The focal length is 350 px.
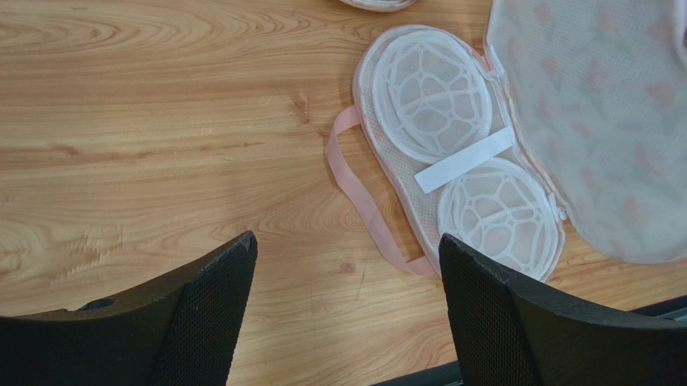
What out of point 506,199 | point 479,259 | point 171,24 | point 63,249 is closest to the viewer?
point 479,259

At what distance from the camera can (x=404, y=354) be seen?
0.353m

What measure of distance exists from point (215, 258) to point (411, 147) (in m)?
0.299

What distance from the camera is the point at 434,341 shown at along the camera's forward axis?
36.4 centimetres

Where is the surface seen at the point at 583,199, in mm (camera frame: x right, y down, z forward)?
(283, 3, 416)

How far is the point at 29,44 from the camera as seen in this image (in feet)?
1.005

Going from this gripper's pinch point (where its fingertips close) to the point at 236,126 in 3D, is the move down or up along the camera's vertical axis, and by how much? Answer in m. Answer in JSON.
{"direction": "up", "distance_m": 0.088}

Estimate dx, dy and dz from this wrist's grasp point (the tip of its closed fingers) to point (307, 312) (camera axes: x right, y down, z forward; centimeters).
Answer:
(-3.9, 9.2, 18.5)

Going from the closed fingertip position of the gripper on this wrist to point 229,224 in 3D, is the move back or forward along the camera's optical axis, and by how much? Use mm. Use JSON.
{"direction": "forward", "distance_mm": 179}

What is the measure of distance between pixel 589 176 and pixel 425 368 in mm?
288

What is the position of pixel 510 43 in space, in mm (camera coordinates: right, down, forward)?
(192, -182, 409)

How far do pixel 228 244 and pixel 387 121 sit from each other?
27.2cm

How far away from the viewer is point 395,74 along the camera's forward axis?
0.384m

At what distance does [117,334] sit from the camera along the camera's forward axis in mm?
60

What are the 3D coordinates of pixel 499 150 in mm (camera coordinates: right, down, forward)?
(182, -55, 417)

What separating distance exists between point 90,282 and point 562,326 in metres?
0.348

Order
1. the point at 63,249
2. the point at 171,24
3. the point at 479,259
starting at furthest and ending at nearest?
the point at 171,24, the point at 63,249, the point at 479,259

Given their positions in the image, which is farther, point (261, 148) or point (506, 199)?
point (506, 199)

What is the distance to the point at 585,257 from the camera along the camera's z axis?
1.410ft

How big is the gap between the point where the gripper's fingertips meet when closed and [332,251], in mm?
204

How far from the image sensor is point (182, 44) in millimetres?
341

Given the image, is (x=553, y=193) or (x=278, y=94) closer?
(x=278, y=94)

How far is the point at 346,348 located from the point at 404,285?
0.086 meters

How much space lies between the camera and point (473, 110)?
16.31 inches

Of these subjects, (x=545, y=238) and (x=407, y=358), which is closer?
(x=407, y=358)

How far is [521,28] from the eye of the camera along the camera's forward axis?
0.394 metres

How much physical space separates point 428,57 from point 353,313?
0.298 metres
